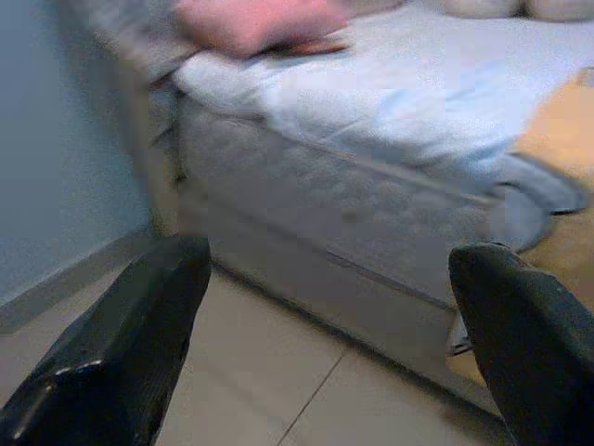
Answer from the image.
In terms of distance to the camera, which is greater: pixel 295,183 or pixel 150,282? Answer in a sentence.
Pixel 295,183 is the farther one.
How far is pixel 380,231 located from pixel 242,407? Answer in inches. No need to be exact. Tell me briefly.
Just about 19 in.
Is pixel 242,407 farther from the camera than pixel 380,231, or is it the other way around? Tell me briefly.
Pixel 242,407, I'd say.
Between pixel 298,229 and pixel 295,183, how far is it? Answer in inches. No need to be exact. Tell me briefly.
Estimated: 4 in.
Based on this photo, what's the distance between pixel 348,240 and pixel 150,282? Answer in inches. No need to be exact. Tell me briefly.
approx 27 in
Pixel 379,236 further away than pixel 298,229? Answer yes or no.
No
Please tell me the depth of pixel 348,240 as seen from the camera. Answer in inches. No need to be exact. Answer in a sentence.
Its depth is about 29 in.
